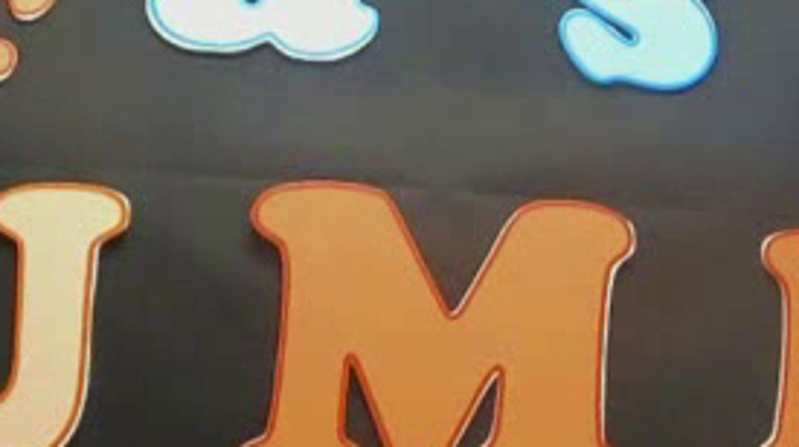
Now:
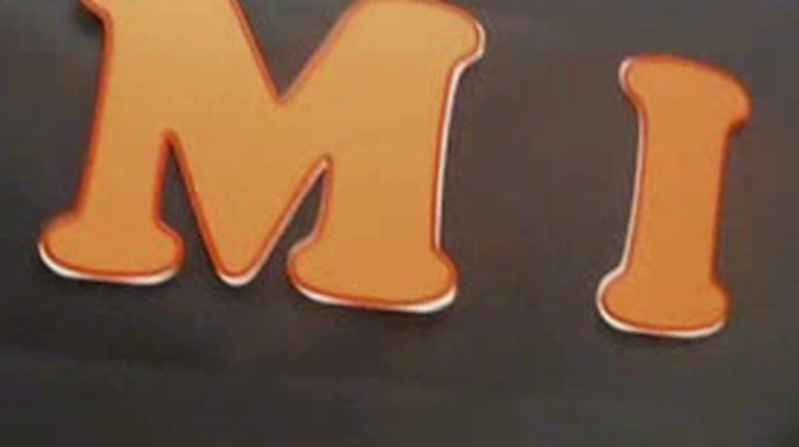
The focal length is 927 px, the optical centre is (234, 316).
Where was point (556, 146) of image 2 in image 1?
[706, 329]
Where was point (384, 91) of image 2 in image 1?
[547, 297]
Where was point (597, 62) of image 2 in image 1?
[739, 242]
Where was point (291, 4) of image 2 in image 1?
[454, 218]
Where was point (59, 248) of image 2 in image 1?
out of view
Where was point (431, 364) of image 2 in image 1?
out of view
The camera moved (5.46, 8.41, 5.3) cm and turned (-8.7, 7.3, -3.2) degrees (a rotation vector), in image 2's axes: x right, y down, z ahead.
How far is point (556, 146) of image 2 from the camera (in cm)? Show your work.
In image 1: (706, 329)
Lens distortion: too large to triangulate
Depth ≈ 80.6 cm
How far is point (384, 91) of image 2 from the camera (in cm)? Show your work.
In image 1: (547, 297)
Lens distortion: too large to triangulate
Depth ≈ 78.3 cm
